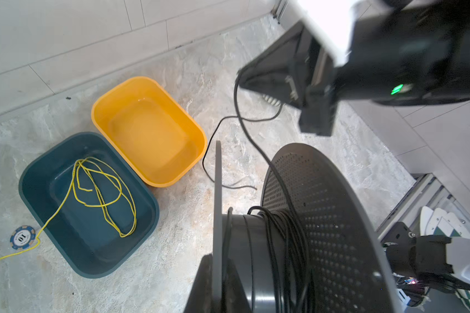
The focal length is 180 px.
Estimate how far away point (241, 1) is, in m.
0.601
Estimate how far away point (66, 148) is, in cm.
37.4
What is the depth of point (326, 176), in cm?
10.2
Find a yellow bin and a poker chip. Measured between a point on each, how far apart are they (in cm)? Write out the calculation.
Yellow bin: at (151, 130), depth ≈ 46.4 cm
Poker chip: at (22, 237), depth ≈ 35.6 cm
Gap in the image plane ≈ 29.7 cm
Depth gap = 46.4 − 35.6 = 10.8 cm
Total distance = √(gap in the image plane² + depth gap²) = √(29.7² + 10.8²) = 31.6 cm
